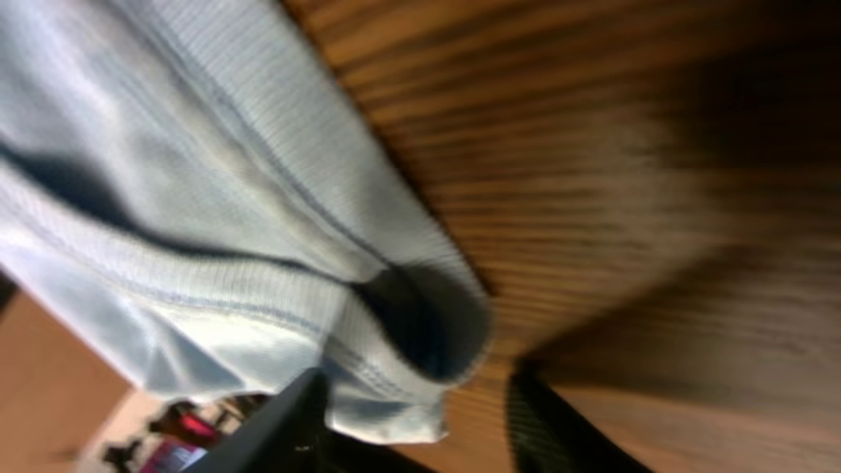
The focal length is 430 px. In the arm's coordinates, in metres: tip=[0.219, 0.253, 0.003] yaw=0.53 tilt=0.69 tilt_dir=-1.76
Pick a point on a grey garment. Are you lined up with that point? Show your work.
Grey garment: at (224, 238)
Spot straight below the gripper: (415, 391)
Gap right in the picture ≈ -0.033 m
Gap up in the picture ≈ 0.040 m
Picture right, in the arm's axes = (cos(yaw), sin(yaw)) = (cos(0.53), sin(0.53)) = (0.863, 0.506)
Picture up, in the arm's axes = (-sin(yaw), cos(yaw)) = (-0.506, 0.863)
Move = gap right · picture right + gap up · picture up = -0.033 · (0.863, 0.506) + 0.040 · (-0.506, 0.863) = (-0.049, 0.018) m
Target = tip + move = (0.219, 0.253) + (-0.049, 0.018) = (0.170, 0.271) m
Distance to move = √((-0.049)² + 0.018²) = 0.052 m
Lined up (within 0.02 m)? 0.052 ≥ 0.02, so no
